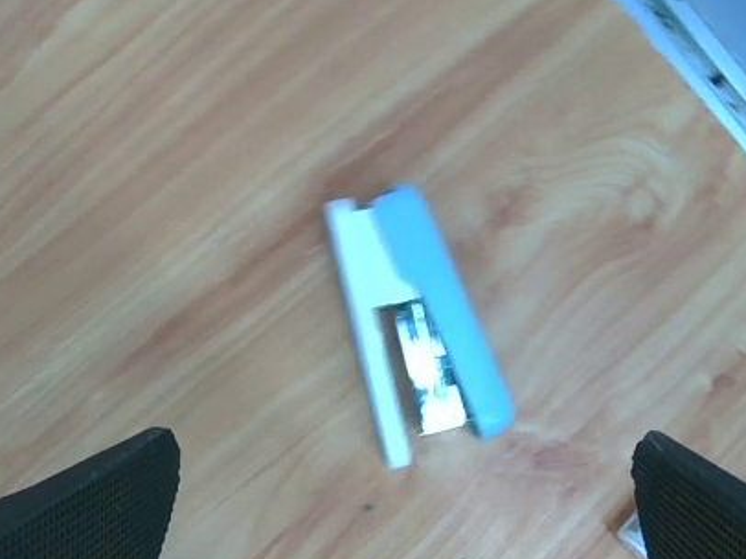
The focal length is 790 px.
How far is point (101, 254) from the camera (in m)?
0.311
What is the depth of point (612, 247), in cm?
33.9
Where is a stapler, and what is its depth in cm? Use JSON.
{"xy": [390, 247], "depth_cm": 29.8}
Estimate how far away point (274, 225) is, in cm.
32.0
